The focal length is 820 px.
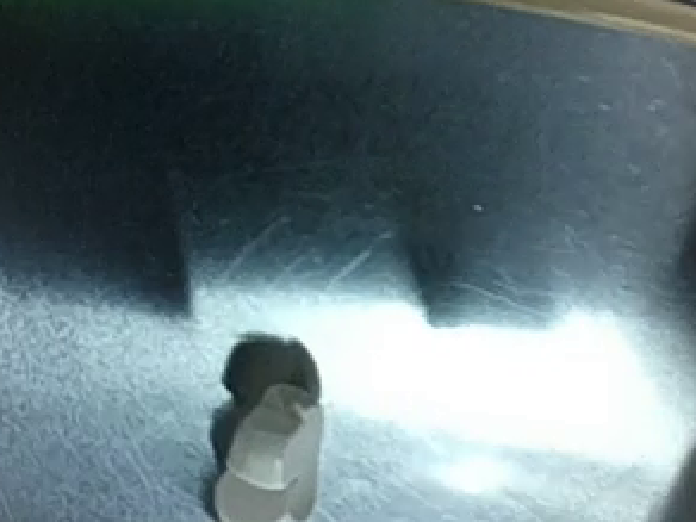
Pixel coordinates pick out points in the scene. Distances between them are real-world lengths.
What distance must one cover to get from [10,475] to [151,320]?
49 mm

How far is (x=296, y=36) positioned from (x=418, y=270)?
0.041 meters

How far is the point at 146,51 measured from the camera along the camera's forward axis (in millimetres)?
116

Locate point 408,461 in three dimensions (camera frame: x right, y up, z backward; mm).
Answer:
(11, -36, -146)

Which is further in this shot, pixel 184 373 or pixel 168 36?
pixel 184 373

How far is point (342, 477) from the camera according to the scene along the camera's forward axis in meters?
0.147

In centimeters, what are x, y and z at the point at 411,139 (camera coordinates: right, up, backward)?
(0.9, 1.8, -12.2)

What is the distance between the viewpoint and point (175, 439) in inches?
5.67

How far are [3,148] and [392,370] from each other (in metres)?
0.074

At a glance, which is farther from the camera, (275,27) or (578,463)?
(578,463)

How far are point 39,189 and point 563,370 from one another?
0.304 feet

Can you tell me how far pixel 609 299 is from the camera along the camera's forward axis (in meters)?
0.133

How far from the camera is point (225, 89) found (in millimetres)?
119

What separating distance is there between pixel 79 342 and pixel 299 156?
51 millimetres

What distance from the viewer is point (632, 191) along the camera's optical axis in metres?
0.125

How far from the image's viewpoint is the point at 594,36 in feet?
0.378

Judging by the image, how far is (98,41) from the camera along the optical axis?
0.116m

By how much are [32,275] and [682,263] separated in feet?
0.358

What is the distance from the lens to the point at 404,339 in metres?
0.135

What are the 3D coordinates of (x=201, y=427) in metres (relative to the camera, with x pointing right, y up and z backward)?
(-0.026, -0.030, -0.143)
